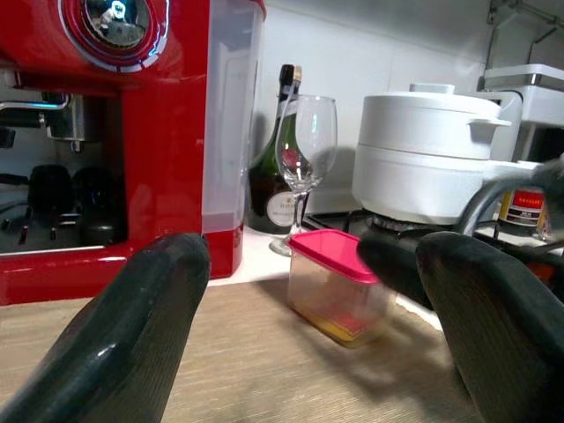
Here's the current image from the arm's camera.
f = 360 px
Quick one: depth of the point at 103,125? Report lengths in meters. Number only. 0.344
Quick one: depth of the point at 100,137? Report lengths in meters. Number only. 0.346
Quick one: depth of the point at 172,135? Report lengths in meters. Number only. 0.301
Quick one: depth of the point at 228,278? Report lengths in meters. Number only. 0.365
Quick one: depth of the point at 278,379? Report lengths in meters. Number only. 0.224
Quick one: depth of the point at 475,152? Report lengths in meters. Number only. 0.457
